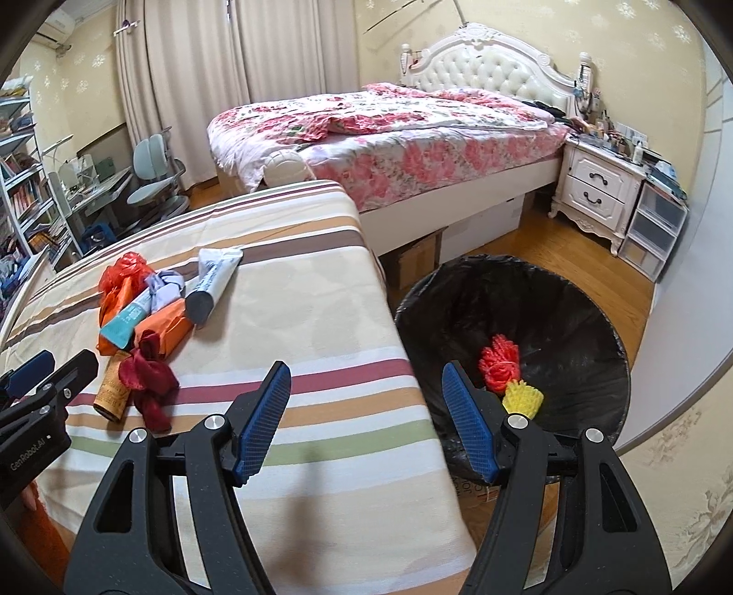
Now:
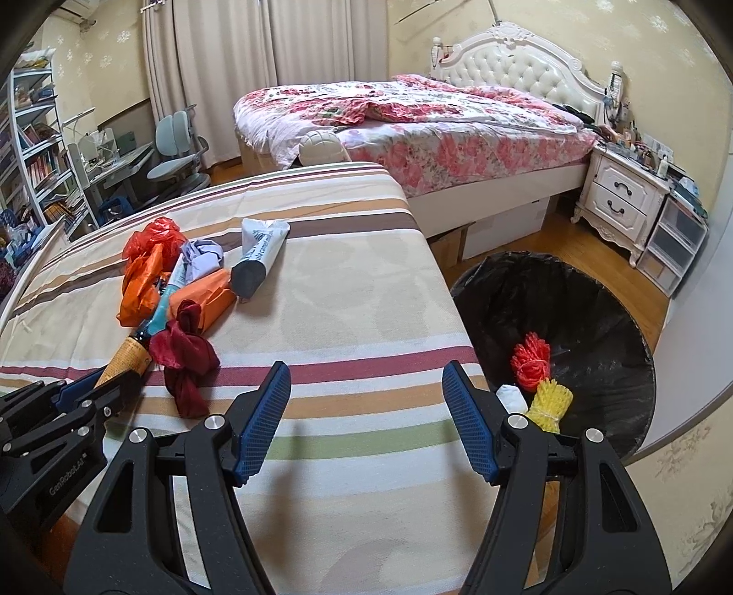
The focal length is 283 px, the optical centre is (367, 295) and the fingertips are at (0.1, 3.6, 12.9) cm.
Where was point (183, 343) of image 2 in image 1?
[144, 367]
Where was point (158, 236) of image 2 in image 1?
[126, 270]
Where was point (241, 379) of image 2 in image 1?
[198, 397]
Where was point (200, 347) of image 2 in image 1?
[160, 371]
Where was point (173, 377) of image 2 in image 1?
[139, 397]
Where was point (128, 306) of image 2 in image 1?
[105, 337]
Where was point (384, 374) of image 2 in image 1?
[316, 389]
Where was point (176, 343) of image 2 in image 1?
[139, 368]
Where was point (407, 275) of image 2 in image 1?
[344, 293]
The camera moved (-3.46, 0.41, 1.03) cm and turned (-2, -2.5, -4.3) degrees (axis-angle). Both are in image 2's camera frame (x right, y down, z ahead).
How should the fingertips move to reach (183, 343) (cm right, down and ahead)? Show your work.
In image 1: (144, 367)
Lens distortion: too large to triangulate
Depth: about 11.9 cm
Right of the camera: about -9.3 cm
Down from the camera: about 2.4 cm
From the fingertips = (right, down, depth) - fingertips = (-9.3, 2.4, 11.9) - (0.1, 3.6, 12.9) = (-9.4, -1.2, -1.0) cm
Would the fingertips close on that exact spot? no
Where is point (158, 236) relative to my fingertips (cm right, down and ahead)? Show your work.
In image 1: (126, 270)
Lens distortion: too large to triangulate
Depth: about 19.1 cm
Right of the camera: about -18.1 cm
Down from the camera: about -5.1 cm
From the fingertips = (right, down, depth) - fingertips = (-18.1, -5.1, 19.1) - (0.1, 3.6, 12.9) = (-18.2, -8.7, 6.2) cm
Would the fingertips close on that exact spot? no
